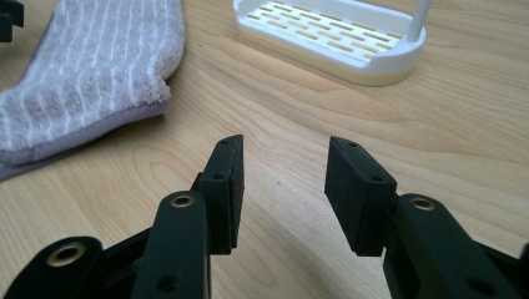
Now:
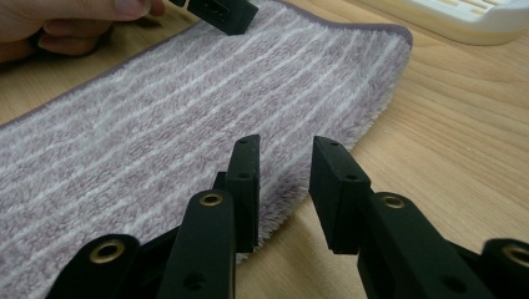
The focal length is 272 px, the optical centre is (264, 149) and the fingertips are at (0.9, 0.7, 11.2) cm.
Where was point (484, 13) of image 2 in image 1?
[371, 59]
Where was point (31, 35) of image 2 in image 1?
out of view
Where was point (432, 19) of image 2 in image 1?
[331, 65]
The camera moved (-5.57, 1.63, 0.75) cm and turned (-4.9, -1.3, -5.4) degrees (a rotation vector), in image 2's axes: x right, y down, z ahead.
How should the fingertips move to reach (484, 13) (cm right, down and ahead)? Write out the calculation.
Same point in image 1: (371, 59)
Lens distortion: small
With the camera's turn undone = (371, 59) rotated by (4.9, 1.3, 5.4) degrees = (391, 43)
Parallax in x = 391 − 484 = -93 px
Pixels from centre = 391 − 264 = 127 px
Depth = (focal length × move right − pixels from centre × move ahead) ÷ parallax = (272 × (-5.57) − 127 × 0.75) ÷ (-93) = (-1515.04 − 95.25) ÷ (-93) = -1610.29 ÷ (-93) = 17.3 cm
Right of the camera ≈ 14.1 cm
Down from the camera ≈ -8.7 cm
Offset = (right, down, depth) − fingertips = (14.1, -8.7, 17.3) − (0.9, 0.7, 11.2) = (13.2, -9.4, 6.1) cm
Between the fingers? no
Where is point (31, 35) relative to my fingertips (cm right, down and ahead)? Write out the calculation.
Same point in image 1: out of view, so can't triangulate
Estimated depth ≈ 18.6 cm
Right of the camera = (x − centre x) × depth ÷ focal length = (31 − 264) × 18.6 ÷ 272 = -15.9 cm
Down from the camera = (y − centre y) × depth ÷ focal length = (35 − 149) × 18.6 ÷ 272 = -7.8 cm
Offset = (right, down, depth) − fingertips = (-15.9, -7.8, 18.6) − (0.9, 0.7, 11.2) = (-16.8, -8.5, 7.4) cm
Between the fingers? no
